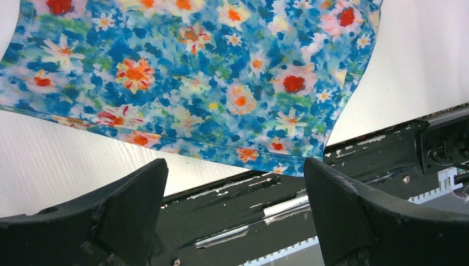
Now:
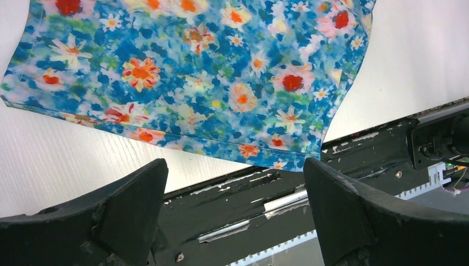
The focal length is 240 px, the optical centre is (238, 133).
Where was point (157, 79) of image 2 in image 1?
[152, 80]
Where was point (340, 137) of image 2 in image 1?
[344, 140]
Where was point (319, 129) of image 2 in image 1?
[322, 133]
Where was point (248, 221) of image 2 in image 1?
[247, 226]
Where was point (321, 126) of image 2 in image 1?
[324, 129]
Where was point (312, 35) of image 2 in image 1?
[315, 34]
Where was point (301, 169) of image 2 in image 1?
[302, 172]
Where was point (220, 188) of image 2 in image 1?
[218, 192]
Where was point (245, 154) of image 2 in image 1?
[244, 158]
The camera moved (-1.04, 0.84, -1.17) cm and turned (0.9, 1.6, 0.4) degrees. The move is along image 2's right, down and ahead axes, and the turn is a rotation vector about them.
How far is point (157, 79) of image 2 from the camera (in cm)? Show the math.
Same point in image 1: (152, 80)
Lens distortion: small
Without the rotation = (152, 80) rotated by (-0.9, -1.6, -0.4) degrees = (144, 84)
Shift in x = 144 - 157 = -13 px
Pixels from centre = 144 - 238 = -94 px
Depth = (focal length * move right - pixels from centre * move ahead) / shift = (240 * (-1.04) - (-94) * (-1.17)) / (-13) = (-249.6 - 109.98) / (-13) = -359.58 / (-13) = 27.7 cm
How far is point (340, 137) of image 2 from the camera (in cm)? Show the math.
Same point in image 1: (344, 140)
Lens distortion: small
Without the rotation = (344, 140) rotated by (-0.9, -1.6, -0.4) degrees = (336, 143)
Shift in y = 143 - 137 = 6 px, too small to triangulate
Estimated depth ~ 35.4 cm
